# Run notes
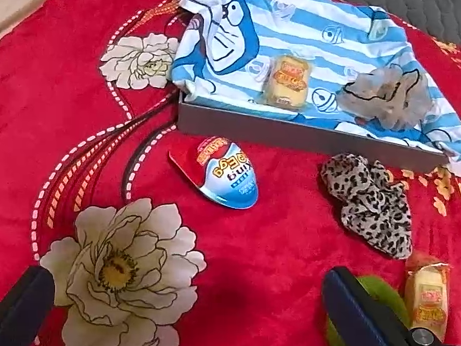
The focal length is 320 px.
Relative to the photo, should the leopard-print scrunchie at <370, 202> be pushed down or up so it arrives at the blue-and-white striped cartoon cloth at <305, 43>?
Up
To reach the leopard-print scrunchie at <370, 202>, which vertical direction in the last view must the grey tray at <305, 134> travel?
Down
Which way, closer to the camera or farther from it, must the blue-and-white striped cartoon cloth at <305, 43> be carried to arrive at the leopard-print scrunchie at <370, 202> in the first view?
Closer
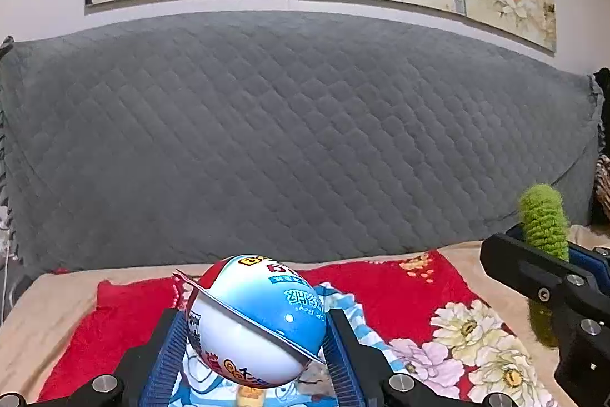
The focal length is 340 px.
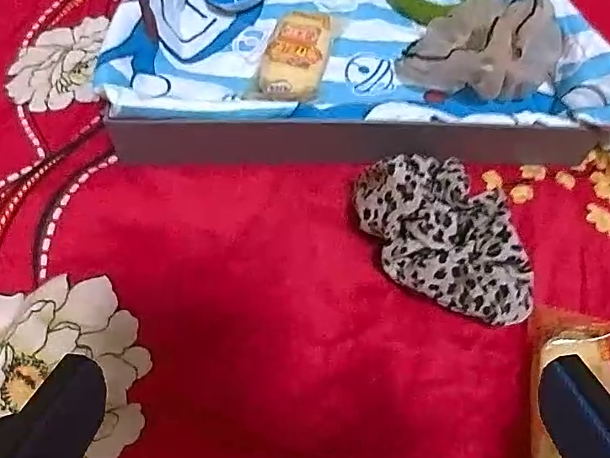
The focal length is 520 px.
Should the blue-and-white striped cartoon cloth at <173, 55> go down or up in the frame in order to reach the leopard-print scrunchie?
Down
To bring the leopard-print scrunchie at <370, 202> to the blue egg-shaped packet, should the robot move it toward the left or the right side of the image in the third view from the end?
Left
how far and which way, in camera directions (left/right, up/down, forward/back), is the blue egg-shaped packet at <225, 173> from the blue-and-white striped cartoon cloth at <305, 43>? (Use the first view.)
Left 5.2 in, then down 7.0 in, then back 6.0 in
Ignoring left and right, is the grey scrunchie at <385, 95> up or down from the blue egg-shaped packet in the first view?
Up
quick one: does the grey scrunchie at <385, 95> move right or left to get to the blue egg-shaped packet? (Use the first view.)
Left
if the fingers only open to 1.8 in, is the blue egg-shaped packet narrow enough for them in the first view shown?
Nope
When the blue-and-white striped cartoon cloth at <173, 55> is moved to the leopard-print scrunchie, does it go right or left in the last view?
Right
